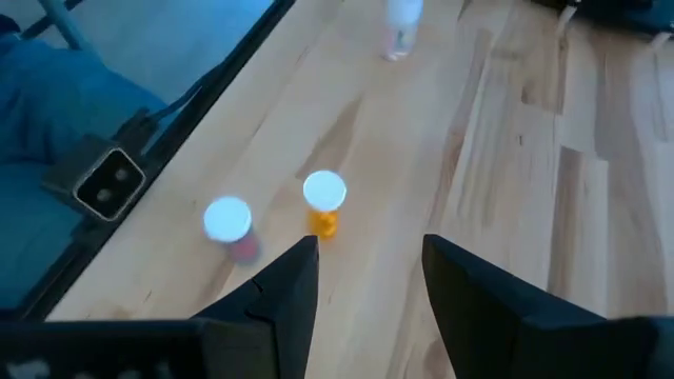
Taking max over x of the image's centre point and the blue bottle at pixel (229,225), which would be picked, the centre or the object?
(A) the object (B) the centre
(B) the centre
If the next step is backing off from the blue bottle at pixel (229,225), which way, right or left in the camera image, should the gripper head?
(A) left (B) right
(B) right
